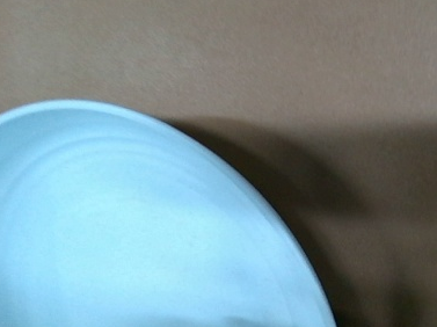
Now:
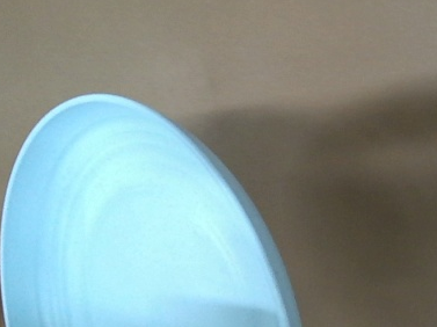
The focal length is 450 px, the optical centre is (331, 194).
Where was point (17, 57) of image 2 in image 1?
out of view
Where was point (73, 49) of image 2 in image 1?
out of view
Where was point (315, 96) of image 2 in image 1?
out of view
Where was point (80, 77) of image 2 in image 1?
out of view
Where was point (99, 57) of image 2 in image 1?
out of view
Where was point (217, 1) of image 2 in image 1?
out of view
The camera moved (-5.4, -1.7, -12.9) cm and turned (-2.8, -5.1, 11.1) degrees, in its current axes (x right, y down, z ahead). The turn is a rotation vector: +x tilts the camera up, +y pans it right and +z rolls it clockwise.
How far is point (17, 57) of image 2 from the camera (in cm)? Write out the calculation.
Same point in image 1: out of view, so can't triangulate
Depth ≈ 39.5 cm
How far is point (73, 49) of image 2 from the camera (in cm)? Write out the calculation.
Same point in image 1: out of view, so can't triangulate
Depth ≈ 36.9 cm
